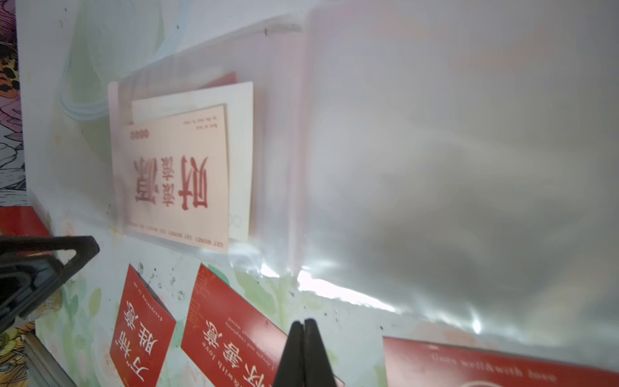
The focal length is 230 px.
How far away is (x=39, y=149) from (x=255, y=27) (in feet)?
1.428

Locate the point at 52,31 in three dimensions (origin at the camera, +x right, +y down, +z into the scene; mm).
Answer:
(-348, -205, 300)

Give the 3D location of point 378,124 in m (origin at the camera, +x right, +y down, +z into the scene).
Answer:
(0.037, -0.034, 0.124)

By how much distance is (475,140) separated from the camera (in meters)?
0.108

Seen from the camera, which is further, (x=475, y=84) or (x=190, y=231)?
(x=190, y=231)

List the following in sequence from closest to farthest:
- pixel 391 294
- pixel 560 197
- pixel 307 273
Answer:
pixel 560 197 < pixel 391 294 < pixel 307 273

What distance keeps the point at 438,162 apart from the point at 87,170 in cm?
38.7

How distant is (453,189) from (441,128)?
29 mm

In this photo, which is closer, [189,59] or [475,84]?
[475,84]

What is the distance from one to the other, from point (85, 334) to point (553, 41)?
54.8cm

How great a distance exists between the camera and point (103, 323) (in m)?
0.289

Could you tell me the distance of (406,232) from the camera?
123 millimetres

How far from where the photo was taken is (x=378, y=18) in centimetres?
12.3

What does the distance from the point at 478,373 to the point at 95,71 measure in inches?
16.68

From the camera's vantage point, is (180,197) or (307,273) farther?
(180,197)

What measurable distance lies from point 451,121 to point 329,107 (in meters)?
0.063

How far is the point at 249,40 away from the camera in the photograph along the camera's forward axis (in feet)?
0.519

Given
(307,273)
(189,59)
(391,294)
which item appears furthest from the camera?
(189,59)

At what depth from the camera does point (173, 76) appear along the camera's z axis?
198 millimetres

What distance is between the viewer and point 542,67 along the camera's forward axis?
98mm

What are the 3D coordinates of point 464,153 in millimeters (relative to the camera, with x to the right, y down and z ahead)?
(73, -18, 110)

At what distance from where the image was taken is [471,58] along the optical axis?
4.23 inches

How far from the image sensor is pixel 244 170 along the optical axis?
152mm
